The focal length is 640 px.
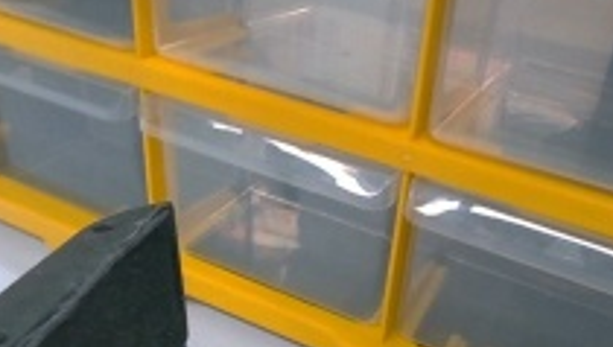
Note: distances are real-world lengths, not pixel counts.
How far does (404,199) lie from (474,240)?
0.03 meters

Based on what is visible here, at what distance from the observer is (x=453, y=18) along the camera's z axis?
0.20 metres

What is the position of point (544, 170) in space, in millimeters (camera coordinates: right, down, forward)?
(79, -1, 201)

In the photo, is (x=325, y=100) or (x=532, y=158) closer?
(x=532, y=158)

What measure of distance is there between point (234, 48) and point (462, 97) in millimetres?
94

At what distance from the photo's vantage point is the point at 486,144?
20.9 centimetres

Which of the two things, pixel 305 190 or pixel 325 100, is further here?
pixel 305 190

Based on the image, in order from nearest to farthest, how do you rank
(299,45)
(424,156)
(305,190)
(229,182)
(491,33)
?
(491,33) < (424,156) < (299,45) < (305,190) < (229,182)

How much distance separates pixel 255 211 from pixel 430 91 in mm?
106

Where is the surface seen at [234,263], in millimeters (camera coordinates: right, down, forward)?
(-31, 42, 303)

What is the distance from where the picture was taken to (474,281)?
0.24m

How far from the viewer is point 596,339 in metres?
0.22

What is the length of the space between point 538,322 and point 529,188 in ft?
0.20

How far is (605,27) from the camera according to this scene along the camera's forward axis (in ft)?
0.58

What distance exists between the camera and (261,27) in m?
0.24

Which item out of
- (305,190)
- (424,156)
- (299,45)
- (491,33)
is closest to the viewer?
(491,33)

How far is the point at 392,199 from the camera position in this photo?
0.23m

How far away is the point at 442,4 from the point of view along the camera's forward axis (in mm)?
198

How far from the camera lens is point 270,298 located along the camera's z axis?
29.1 cm

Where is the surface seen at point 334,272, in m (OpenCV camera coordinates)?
(0.013, 0.042, 0.272)

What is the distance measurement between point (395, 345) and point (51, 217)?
0.19 m

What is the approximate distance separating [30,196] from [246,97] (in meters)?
0.16

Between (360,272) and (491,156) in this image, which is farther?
(360,272)
